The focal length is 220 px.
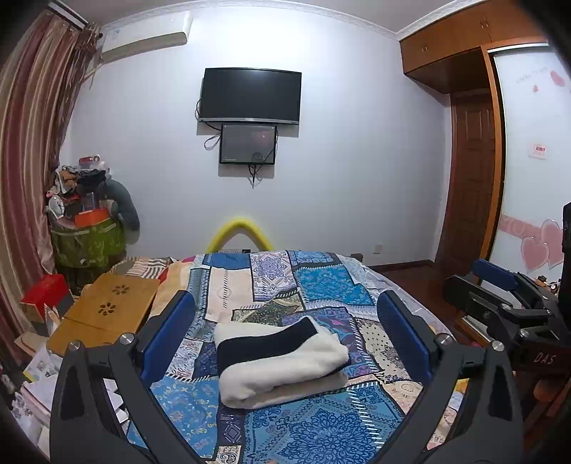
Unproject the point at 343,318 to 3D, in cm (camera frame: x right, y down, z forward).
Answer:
(16.1, 24.4, 56.4)

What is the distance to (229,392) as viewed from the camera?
26.7 cm

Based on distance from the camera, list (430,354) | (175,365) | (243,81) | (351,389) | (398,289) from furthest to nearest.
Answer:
(243,81)
(398,289)
(175,365)
(351,389)
(430,354)

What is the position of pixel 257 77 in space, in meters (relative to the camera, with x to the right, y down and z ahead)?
(-0.208, -1.122, 1.316)

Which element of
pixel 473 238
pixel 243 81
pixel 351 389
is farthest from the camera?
pixel 473 238

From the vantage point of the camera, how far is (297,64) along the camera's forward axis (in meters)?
1.397

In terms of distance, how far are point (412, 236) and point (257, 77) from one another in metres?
2.112

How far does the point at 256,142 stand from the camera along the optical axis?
4.786 ft

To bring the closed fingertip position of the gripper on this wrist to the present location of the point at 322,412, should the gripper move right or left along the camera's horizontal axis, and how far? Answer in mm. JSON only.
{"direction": "right", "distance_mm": 57}

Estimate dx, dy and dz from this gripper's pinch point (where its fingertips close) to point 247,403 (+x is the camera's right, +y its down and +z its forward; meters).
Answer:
(-0.063, 0.250, 0.144)

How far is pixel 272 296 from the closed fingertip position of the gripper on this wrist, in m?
0.661

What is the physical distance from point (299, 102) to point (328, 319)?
1489 mm

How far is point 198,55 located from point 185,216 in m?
1.332

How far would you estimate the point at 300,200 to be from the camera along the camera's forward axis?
5.667ft

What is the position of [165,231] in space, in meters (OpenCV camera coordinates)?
(-0.968, 0.002, 1.573)

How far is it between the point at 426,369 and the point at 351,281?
0.802 m

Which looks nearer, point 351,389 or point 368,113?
point 351,389

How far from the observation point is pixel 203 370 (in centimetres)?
39.2

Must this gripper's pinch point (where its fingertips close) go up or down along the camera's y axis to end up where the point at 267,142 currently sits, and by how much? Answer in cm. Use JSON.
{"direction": "up", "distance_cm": 66.6}

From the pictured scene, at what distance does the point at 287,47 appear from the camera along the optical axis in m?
1.333

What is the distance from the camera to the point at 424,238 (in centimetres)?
213.4

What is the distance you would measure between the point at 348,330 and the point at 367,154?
161.9cm

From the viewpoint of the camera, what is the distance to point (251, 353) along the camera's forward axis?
351 mm

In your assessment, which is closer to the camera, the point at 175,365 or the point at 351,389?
the point at 351,389

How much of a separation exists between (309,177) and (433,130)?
1554 mm

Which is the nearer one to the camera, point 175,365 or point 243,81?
point 175,365

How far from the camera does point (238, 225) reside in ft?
5.451
